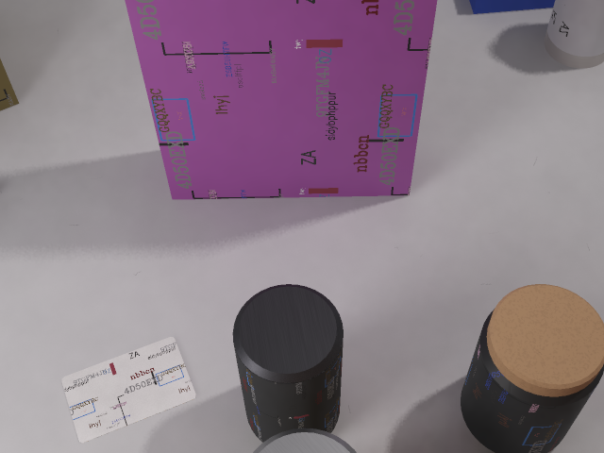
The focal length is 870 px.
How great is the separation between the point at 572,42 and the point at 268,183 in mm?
308

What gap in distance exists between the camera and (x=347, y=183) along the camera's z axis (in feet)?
2.313

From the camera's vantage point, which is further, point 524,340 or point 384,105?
point 384,105

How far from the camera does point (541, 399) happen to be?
0.512m

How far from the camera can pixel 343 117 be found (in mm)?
639

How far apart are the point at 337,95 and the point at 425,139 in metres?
0.158

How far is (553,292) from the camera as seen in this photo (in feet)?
1.749

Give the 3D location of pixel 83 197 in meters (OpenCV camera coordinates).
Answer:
(-0.182, -0.024, 0.725)

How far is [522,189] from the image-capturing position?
2.369 ft

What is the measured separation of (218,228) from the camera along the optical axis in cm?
70.5

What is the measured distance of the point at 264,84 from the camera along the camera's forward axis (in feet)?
1.999

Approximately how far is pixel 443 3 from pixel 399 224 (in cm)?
26.8

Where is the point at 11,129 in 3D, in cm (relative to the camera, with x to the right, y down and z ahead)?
(-25.6, -8.5, 76.8)

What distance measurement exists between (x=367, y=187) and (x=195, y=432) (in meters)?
0.240

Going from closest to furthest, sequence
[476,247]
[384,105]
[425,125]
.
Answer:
[384,105]
[476,247]
[425,125]

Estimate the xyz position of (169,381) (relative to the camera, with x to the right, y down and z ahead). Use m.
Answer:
(-0.096, 0.112, 0.629)

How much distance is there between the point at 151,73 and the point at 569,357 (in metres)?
0.330

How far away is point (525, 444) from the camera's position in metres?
0.564

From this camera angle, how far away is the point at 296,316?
1.707ft

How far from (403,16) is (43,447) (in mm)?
380

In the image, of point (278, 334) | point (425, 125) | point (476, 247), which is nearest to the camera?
point (278, 334)

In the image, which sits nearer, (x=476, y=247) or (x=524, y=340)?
(x=524, y=340)
